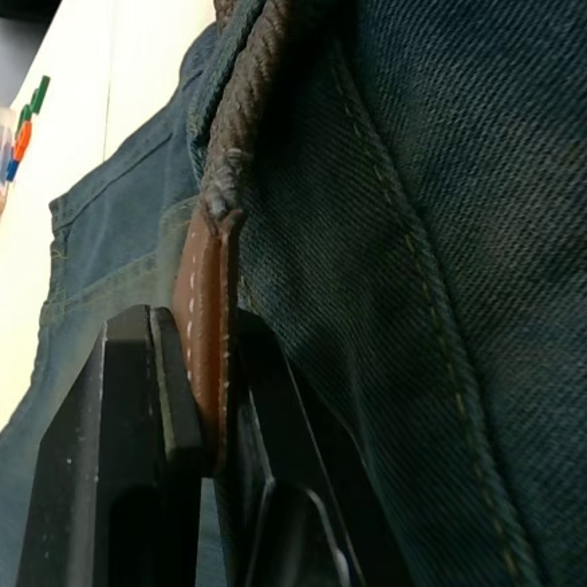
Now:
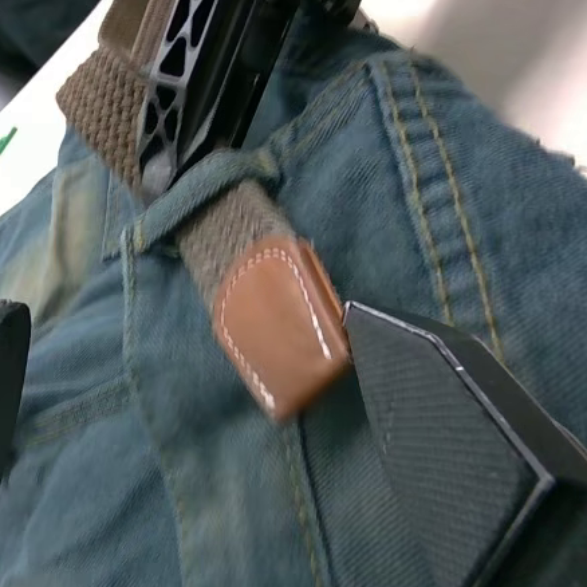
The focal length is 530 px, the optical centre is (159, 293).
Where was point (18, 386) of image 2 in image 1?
on the gripper
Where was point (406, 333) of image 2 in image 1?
on the gripper
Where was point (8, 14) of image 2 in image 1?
out of view
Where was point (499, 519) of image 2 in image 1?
on the gripper
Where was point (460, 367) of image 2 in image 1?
on the gripper
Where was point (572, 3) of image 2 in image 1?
out of view
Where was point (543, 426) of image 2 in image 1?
on the gripper
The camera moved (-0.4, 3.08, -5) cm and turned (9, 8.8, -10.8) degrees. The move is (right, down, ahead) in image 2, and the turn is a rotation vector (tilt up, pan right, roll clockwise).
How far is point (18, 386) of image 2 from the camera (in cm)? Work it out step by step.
In image 1: it moves with the camera, so can't triangulate
Estimated depth ~ 8.9 cm
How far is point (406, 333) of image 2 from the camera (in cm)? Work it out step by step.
In image 1: it moves with the camera, so can't triangulate
Estimated depth ~ 8.0 cm
